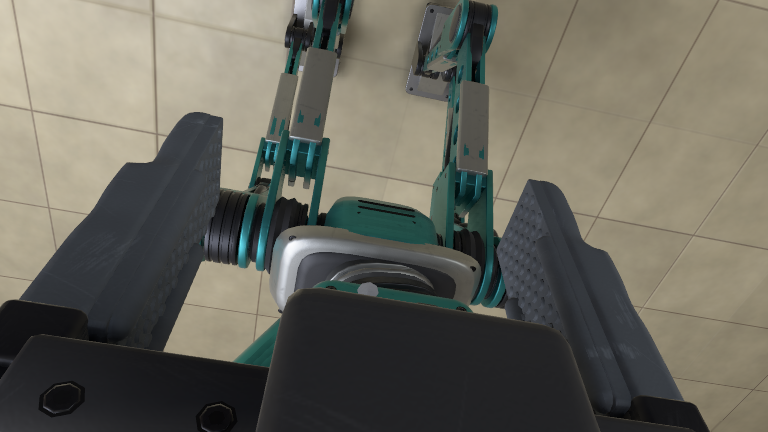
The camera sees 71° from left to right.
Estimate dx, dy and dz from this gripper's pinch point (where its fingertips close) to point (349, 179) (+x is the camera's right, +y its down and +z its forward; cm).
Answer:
(-8.8, -9.0, 128.1)

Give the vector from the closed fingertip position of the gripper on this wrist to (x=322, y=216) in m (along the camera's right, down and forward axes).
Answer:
(-0.064, 0.009, 0.435)

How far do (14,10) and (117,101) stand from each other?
270 millimetres

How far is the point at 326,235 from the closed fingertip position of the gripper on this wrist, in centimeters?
36.9

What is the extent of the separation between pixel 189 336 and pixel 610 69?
1.498m

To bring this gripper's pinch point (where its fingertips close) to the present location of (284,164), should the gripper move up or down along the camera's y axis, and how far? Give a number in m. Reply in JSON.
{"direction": "up", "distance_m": 0.051}

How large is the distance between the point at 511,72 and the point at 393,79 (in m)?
0.278

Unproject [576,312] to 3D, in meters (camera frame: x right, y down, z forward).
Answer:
(0.040, 0.020, 0.112)

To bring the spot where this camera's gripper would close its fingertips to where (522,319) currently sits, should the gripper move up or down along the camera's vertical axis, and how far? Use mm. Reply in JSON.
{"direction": "down", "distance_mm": 35}

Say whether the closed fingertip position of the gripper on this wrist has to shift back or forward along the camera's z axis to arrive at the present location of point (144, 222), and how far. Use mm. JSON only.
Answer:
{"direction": "back", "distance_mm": 53}

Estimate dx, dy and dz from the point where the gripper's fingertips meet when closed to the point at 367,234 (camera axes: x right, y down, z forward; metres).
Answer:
(-0.013, 0.026, 0.376)

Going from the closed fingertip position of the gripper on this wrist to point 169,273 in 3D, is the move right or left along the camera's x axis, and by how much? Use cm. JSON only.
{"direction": "left", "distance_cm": 4.2}

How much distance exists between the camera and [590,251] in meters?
0.130

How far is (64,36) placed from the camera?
1.217 meters

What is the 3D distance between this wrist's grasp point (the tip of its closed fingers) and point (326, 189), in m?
1.310

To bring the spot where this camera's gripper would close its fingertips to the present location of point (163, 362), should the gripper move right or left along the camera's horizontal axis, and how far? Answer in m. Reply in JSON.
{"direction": "left", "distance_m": 0.025}

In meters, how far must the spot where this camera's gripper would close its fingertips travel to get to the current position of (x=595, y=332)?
0.075

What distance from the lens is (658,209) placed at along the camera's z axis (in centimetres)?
149.5

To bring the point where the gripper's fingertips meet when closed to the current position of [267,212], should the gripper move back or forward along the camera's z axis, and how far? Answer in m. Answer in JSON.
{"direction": "forward", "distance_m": 0.409}

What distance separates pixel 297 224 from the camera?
1.872ft
